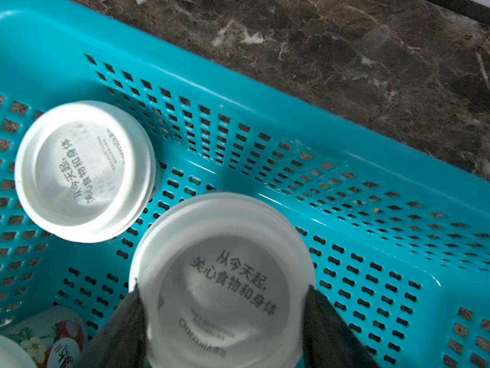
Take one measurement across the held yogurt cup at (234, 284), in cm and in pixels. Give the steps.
Real size ≈ 6.6 cm
Edges: (129, 284), (312, 284)
Size in the image = 312 - 129 = 183 px
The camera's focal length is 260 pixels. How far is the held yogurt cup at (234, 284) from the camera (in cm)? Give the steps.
Distance = focal length * real size / size in the image = 260 * 6.6 / 183 = 9.4 cm
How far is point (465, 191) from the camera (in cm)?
10.2
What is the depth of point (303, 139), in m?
0.111
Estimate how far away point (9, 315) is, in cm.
19.0
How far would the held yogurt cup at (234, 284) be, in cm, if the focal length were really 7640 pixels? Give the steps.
Distance = focal length * real size / size in the image = 7640 * 6.6 / 183 = 275.5 cm
